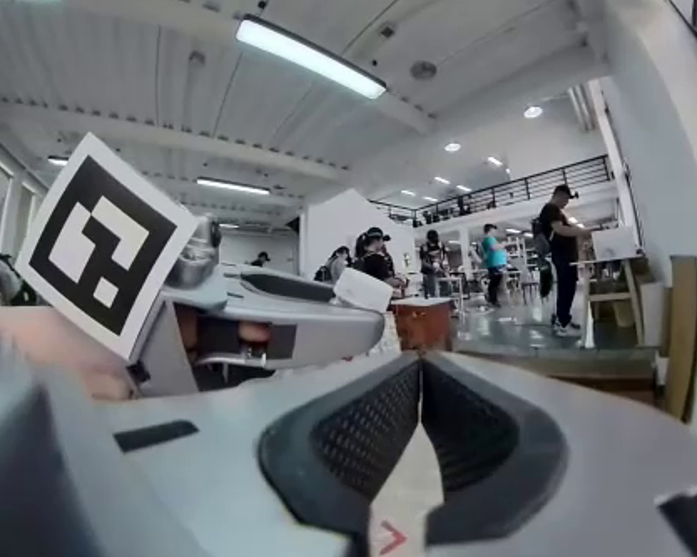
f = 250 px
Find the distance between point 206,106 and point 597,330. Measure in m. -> Roughly 4.77 m.
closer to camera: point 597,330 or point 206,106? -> Point 597,330.
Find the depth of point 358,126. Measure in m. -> Roughly 2.77 m.
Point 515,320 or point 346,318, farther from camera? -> Point 515,320.
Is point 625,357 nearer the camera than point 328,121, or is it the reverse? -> Point 625,357.
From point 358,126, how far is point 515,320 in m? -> Roughly 3.28 m.
